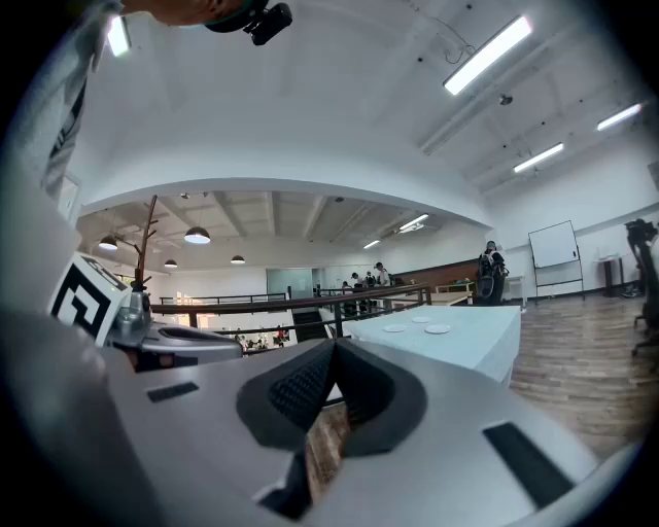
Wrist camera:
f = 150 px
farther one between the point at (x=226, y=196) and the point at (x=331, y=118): point at (x=226, y=196)
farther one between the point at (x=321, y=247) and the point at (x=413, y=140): point at (x=321, y=247)
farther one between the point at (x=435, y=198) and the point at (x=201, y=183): point at (x=435, y=198)
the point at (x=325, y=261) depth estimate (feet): 22.0
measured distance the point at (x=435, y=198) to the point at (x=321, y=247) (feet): 16.8
